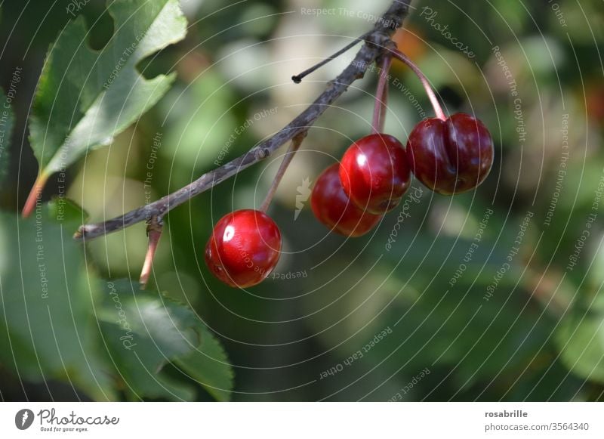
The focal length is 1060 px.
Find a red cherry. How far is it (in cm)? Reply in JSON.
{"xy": [451, 153], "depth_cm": 22.1}
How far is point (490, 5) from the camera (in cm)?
31.8
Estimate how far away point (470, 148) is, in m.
0.222
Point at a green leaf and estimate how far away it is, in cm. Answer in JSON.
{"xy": [161, 344], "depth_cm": 23.5}
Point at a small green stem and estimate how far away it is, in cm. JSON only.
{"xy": [282, 169], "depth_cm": 22.2}
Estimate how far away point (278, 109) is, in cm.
31.8
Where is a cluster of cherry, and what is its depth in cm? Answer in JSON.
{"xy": [362, 187], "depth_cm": 22.4}
